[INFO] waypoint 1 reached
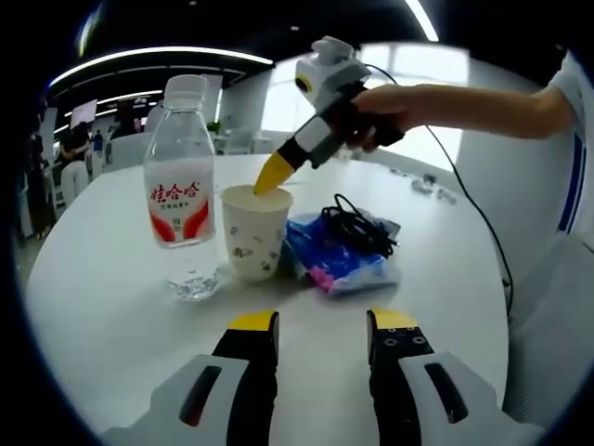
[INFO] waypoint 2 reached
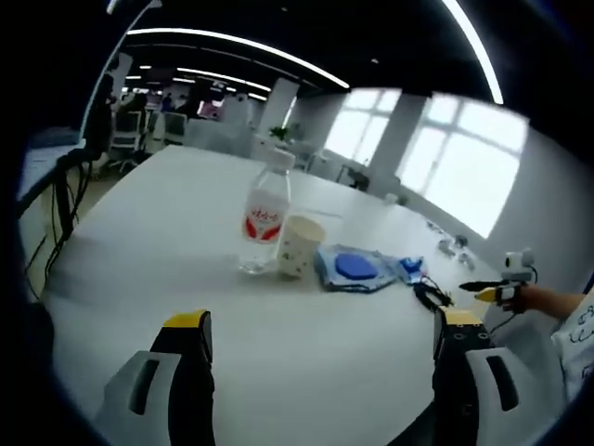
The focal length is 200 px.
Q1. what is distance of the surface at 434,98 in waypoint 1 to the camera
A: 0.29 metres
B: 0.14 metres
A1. B: 0.14 metres

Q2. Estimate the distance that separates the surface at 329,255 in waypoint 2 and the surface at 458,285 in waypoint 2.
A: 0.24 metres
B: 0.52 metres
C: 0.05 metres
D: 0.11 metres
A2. B: 0.52 metres

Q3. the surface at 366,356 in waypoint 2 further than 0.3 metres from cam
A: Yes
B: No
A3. B: No

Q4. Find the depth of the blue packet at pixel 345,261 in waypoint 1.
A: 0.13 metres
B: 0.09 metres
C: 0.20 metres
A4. C: 0.20 metres

